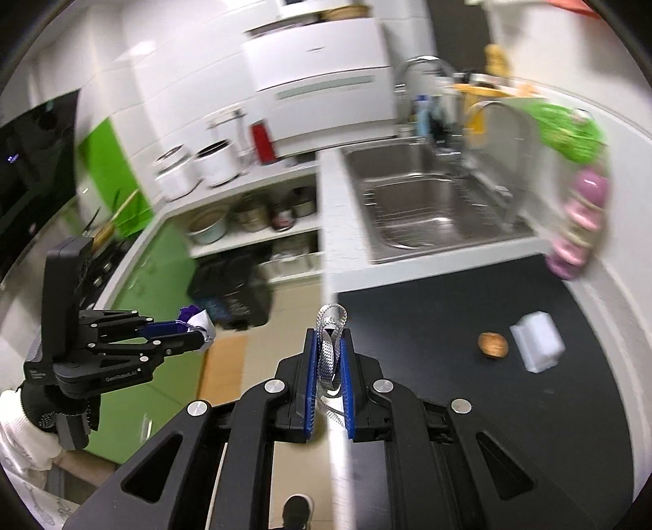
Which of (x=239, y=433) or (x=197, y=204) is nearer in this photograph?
(x=239, y=433)

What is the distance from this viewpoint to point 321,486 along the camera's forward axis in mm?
776

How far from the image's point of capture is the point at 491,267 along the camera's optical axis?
38.9 cm

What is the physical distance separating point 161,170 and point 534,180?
5.471ft

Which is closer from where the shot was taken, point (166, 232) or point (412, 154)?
point (412, 154)

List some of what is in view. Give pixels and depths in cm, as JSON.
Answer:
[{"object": "white plastic box", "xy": [538, 341], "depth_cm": 24.0}, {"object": "black trash bag", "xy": [232, 294], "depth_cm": 125.1}, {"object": "grey lanyard strap", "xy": [331, 347], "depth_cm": 11.2}]

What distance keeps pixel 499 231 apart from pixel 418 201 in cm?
31.6

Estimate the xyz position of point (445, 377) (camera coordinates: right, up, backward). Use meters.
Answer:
(0.152, -0.131, -0.283)

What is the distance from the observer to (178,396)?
100.3 centimetres

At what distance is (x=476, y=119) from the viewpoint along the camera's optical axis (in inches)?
14.66

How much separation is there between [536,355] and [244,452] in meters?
0.362

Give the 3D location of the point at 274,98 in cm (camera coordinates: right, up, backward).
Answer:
(-21.8, 71.6, -79.8)

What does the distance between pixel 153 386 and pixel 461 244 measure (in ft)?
4.164

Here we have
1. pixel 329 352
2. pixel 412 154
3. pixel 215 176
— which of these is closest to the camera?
pixel 329 352

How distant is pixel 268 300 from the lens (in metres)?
1.539

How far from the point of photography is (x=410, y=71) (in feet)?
2.887

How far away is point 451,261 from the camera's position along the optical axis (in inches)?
16.62

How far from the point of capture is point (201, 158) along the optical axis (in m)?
1.040
